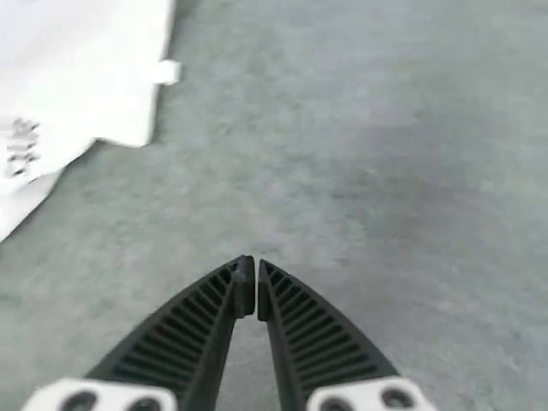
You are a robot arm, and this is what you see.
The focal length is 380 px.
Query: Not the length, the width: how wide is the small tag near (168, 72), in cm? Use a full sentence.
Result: In reality, the small tag near (168, 72) is 1.9 centimetres wide.
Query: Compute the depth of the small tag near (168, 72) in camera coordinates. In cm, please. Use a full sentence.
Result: From the lens, the small tag near (168, 72) is about 27.4 centimetres away.
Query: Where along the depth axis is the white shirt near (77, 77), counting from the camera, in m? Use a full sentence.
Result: The distance between the lens and the white shirt near (77, 77) is 0.262 metres.
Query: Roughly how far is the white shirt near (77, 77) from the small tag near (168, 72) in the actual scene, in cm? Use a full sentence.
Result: A string stretched from the white shirt near (77, 77) to the small tag near (168, 72) would measure 5.9 centimetres.
